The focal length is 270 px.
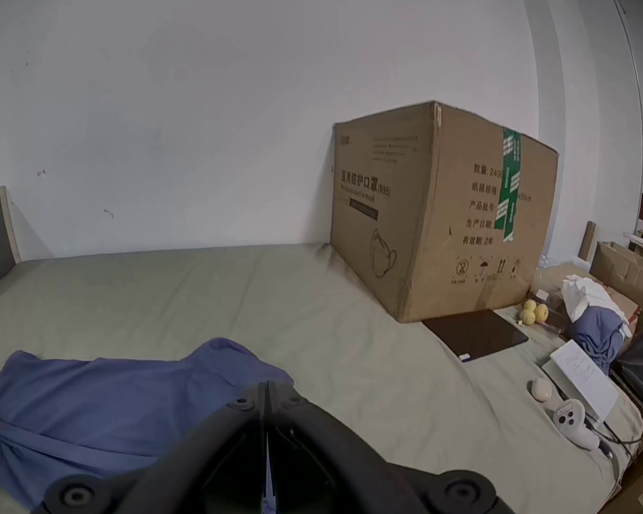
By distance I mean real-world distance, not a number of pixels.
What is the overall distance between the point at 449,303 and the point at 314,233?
2.131 feet

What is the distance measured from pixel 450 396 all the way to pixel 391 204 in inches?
17.93

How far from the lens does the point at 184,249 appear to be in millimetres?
975

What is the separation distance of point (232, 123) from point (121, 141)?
444mm

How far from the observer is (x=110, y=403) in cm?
30.0

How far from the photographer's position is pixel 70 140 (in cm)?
69.1

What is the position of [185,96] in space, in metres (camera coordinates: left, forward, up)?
(0.474, 0.804, 0.603)

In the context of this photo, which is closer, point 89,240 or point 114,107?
point 114,107

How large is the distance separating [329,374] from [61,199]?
1215mm

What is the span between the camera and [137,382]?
35.5 cm

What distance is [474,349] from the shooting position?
21.26 inches

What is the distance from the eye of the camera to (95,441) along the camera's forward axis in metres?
0.23

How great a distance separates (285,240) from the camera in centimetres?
112.1

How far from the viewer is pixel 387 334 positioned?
0.58 m

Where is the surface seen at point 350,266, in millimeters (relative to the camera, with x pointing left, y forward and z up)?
(-102, 942, -32)

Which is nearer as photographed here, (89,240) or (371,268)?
(371,268)

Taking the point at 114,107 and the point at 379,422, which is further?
the point at 114,107

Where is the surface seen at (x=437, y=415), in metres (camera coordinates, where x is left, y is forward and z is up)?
(-0.200, 0.375, -0.251)

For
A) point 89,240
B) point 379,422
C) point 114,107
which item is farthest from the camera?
point 89,240

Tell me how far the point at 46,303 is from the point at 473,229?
45.51 inches

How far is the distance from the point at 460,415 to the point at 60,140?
149.7cm

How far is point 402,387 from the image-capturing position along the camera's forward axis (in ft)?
1.43

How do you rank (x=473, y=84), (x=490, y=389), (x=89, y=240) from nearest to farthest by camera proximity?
(x=490, y=389) < (x=89, y=240) < (x=473, y=84)
